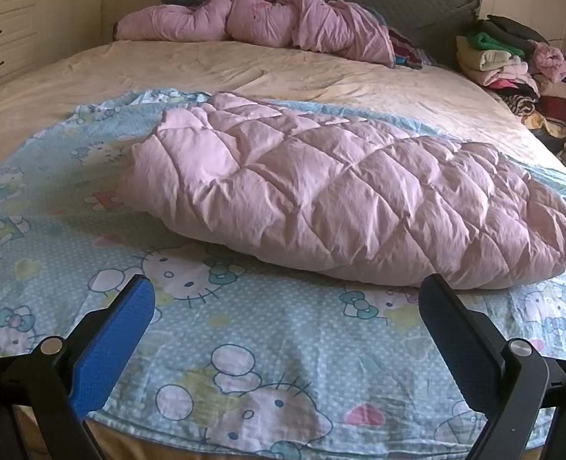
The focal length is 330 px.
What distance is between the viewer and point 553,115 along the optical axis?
4.329ft

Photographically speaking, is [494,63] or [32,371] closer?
[32,371]

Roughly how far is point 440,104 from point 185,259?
1031mm

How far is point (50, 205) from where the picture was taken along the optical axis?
344 mm

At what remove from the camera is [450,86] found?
1242 millimetres

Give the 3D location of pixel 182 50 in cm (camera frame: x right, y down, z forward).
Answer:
(-41.8, -72.2, 113.8)

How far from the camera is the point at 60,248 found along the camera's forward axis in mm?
293

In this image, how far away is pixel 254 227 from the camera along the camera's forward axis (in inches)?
10.68

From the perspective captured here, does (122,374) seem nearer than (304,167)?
Yes

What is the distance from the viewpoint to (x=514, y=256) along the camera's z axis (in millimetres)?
290

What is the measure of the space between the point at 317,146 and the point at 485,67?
171.5 cm

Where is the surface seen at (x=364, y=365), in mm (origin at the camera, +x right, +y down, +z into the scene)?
(69, 119, 257)

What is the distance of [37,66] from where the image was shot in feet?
5.175

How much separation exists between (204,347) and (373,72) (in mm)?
1279

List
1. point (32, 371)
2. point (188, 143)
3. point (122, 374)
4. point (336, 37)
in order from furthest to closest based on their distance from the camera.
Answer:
point (336, 37), point (188, 143), point (122, 374), point (32, 371)

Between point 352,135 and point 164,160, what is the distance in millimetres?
209

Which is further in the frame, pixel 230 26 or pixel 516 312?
pixel 230 26

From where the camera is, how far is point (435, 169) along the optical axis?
34.2 cm

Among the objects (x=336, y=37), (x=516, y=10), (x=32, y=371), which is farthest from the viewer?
(x=516, y=10)

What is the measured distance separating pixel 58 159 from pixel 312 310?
0.457 m

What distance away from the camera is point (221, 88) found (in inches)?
30.34

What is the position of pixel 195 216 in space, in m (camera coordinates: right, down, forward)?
(-0.074, -0.010, 0.267)

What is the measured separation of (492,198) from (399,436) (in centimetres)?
29.3
